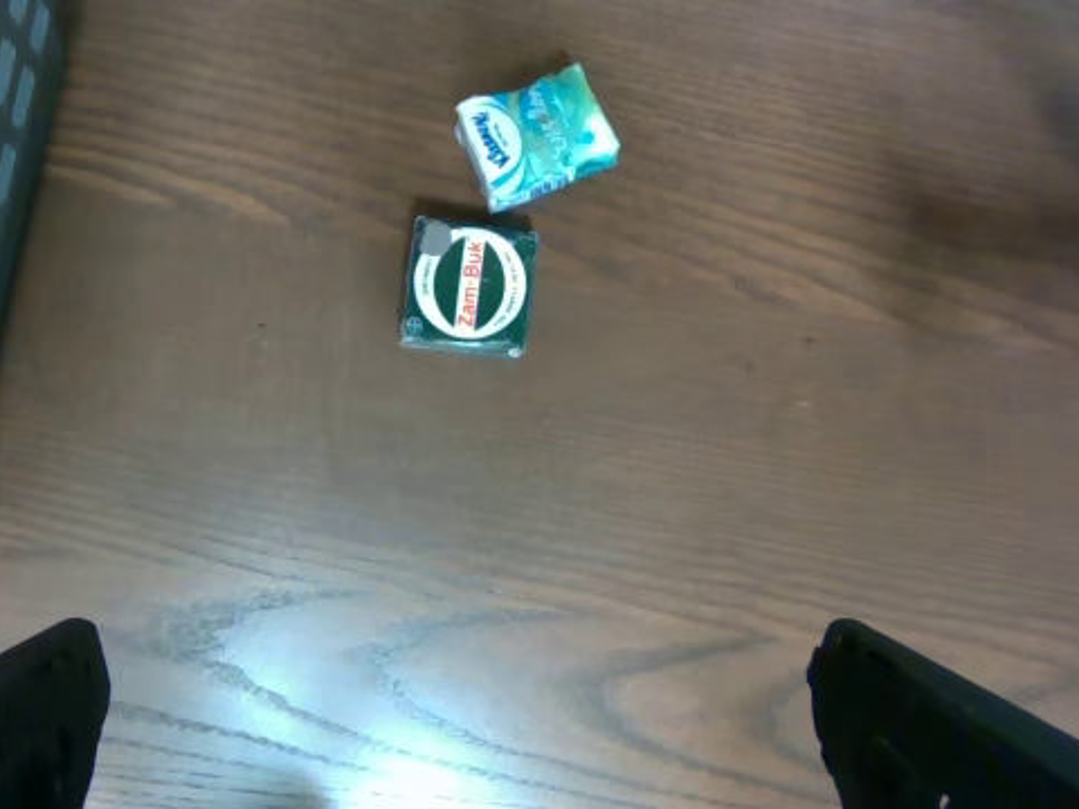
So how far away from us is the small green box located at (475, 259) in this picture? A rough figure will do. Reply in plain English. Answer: It's 36 cm away.
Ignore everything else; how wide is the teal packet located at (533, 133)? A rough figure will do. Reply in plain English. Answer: Probably around 7 cm.
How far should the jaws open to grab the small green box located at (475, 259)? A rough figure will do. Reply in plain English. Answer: Roughly 6 cm.
